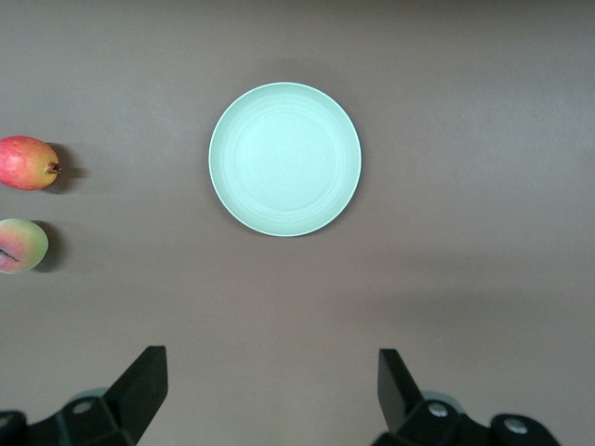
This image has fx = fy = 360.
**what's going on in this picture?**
a pale mint plate sits on a plain grey surface with two fruits at the left edge and two black gripper fingers at the bottom.

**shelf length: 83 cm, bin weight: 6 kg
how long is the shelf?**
the shelf is 83 cm long.

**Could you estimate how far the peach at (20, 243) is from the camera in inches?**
20.4

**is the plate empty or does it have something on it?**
it's empty

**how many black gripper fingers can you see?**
there are two gripper fingers.

